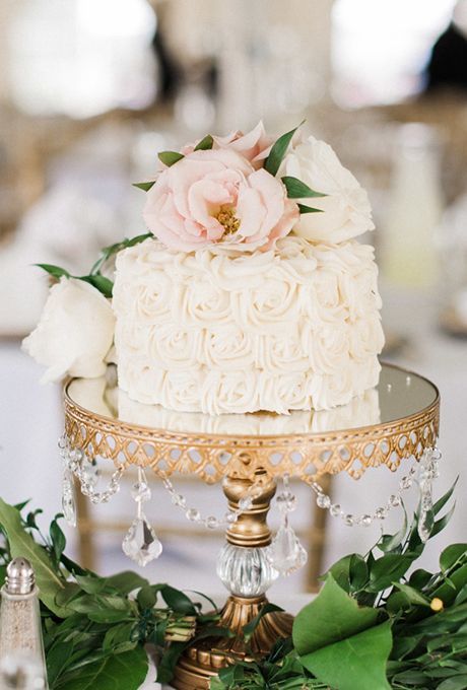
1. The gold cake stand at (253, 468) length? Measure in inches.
9.6 in.
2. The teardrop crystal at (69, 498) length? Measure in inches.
1.5 in.
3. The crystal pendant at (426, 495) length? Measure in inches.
2.5 in.
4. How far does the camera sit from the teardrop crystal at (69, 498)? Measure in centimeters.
117.4 cm.
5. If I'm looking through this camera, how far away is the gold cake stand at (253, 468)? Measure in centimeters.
110.3 cm.
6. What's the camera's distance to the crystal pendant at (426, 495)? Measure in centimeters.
115.9 cm.
